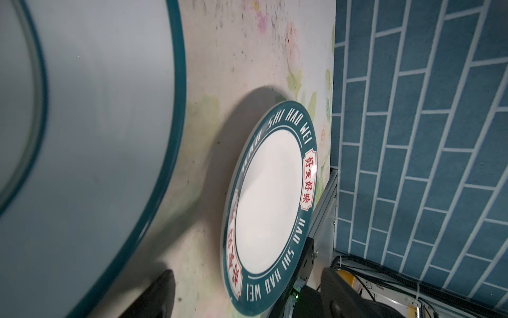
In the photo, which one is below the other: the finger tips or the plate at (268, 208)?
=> the finger tips
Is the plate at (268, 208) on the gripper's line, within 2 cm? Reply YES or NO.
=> NO
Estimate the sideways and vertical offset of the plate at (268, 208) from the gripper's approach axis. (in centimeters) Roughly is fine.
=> 2 cm to the right / 2 cm down
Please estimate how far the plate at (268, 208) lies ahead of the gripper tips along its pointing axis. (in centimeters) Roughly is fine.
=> roughly 8 cm
